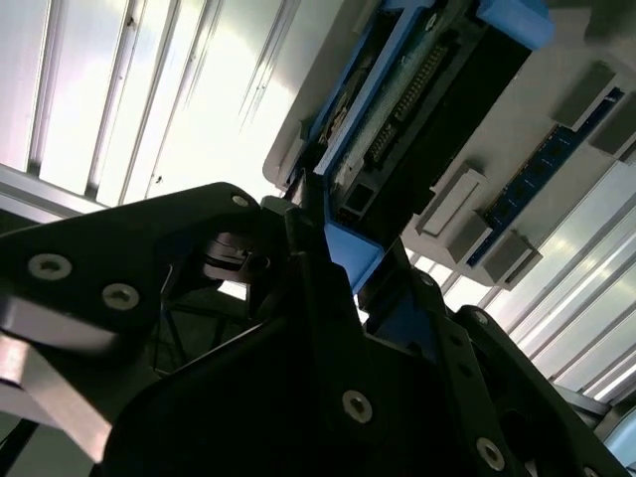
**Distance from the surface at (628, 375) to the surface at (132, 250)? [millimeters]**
471 mm

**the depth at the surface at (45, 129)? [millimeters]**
260 mm

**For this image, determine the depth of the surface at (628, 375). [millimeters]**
377 mm

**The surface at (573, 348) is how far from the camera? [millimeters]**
360 mm

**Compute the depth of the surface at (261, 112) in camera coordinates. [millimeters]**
256 mm

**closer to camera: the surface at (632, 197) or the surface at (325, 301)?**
The surface at (325, 301)

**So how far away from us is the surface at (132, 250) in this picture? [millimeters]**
75 mm

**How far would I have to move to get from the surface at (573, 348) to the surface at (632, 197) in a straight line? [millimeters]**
151 mm

